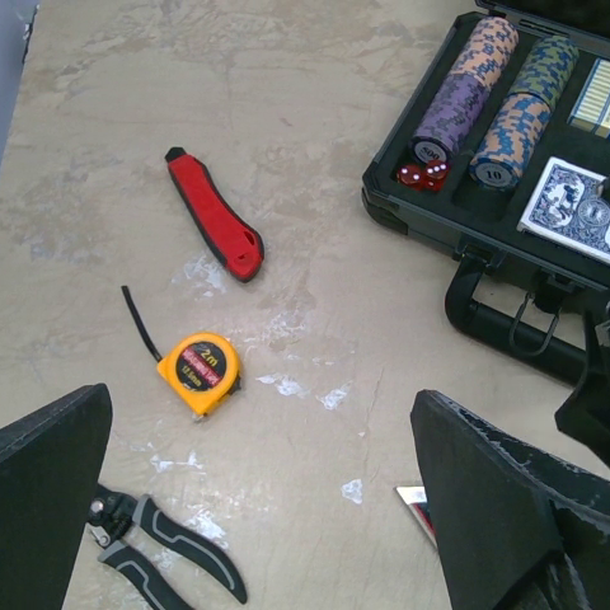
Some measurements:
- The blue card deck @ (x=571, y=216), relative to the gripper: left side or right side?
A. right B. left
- A. right
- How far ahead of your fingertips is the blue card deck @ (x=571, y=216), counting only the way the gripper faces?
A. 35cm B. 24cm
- B. 24cm
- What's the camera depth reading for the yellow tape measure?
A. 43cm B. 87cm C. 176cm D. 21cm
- A. 43cm
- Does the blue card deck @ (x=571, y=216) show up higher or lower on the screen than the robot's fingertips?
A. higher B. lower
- A. higher
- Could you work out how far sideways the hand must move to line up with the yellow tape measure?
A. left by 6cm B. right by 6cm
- A. left by 6cm
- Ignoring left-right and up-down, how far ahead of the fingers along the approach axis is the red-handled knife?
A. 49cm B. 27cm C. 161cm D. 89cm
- B. 27cm
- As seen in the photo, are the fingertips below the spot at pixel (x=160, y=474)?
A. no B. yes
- A. no
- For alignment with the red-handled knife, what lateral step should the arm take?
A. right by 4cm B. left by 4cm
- B. left by 4cm
